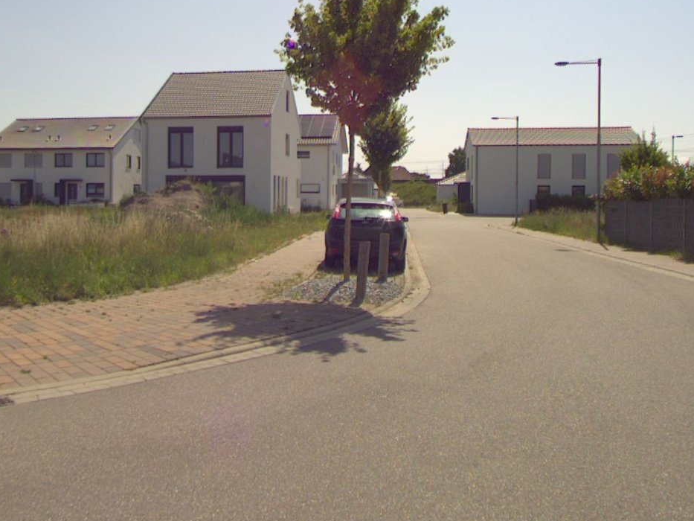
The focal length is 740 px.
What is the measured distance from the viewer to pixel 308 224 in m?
31.6

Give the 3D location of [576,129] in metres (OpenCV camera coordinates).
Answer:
(20.57, -11.65, 70.71)

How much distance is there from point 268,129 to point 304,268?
28.6m

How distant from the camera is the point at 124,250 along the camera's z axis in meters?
13.6

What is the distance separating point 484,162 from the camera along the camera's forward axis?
68259 millimetres

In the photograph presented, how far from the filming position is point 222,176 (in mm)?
42976

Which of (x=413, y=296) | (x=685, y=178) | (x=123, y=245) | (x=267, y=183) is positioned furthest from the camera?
(x=267, y=183)

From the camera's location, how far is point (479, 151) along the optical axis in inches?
2698

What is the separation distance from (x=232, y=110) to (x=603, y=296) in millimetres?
33720

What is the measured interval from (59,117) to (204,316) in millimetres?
73262

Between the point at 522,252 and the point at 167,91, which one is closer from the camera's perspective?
the point at 522,252

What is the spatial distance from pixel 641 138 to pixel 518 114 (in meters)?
14.5

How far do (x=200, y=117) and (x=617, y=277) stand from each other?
32.0 m

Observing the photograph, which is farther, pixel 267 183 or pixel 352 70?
pixel 267 183

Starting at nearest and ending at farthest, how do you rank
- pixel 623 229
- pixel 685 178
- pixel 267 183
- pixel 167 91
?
pixel 685 178, pixel 623 229, pixel 267 183, pixel 167 91

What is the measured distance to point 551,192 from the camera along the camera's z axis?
6556cm

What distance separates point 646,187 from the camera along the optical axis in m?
23.9

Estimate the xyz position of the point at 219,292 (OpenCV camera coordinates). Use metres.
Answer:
(-1.97, 0.47, 11.28)

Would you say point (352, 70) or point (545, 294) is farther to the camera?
point (545, 294)

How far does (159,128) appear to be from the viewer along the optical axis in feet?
141

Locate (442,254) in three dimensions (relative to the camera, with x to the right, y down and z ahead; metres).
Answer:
(2.43, -0.17, 20.08)

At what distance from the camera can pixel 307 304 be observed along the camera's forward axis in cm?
1053

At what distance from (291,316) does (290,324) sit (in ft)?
1.52
